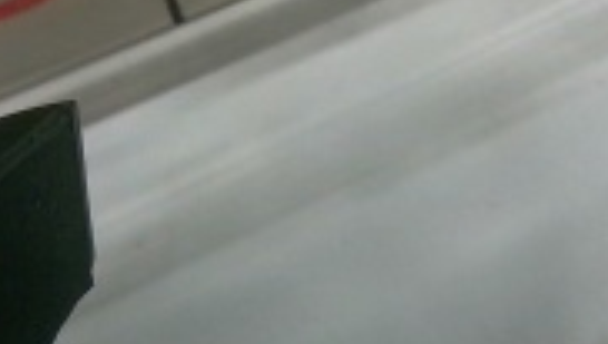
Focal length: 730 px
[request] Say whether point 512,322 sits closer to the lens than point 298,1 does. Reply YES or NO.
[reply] YES
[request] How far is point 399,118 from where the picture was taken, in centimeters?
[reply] 15.3
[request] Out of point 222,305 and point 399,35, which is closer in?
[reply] point 222,305
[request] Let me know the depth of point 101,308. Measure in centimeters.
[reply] 14.1
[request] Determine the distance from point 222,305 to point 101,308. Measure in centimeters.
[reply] 2.2
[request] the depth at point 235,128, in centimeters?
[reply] 15.6
